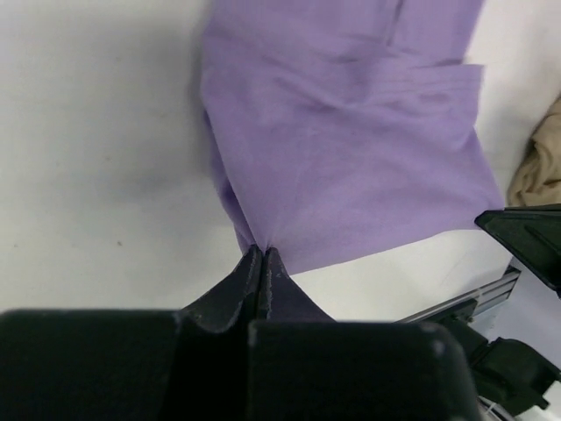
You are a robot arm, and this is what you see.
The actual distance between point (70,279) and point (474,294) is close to 0.62 meters.
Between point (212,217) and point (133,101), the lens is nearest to point (133,101).
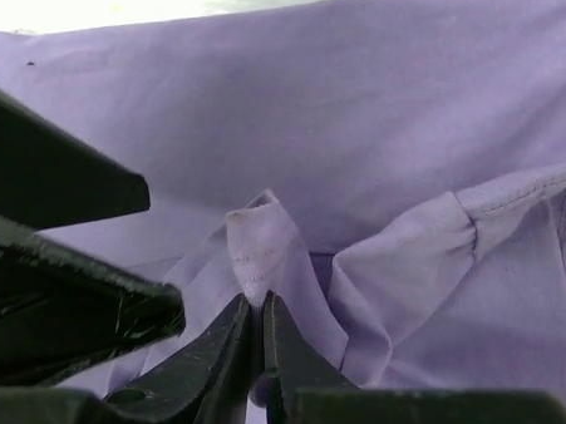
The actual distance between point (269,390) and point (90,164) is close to 0.11 meters.
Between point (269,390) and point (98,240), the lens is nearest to point (269,390).
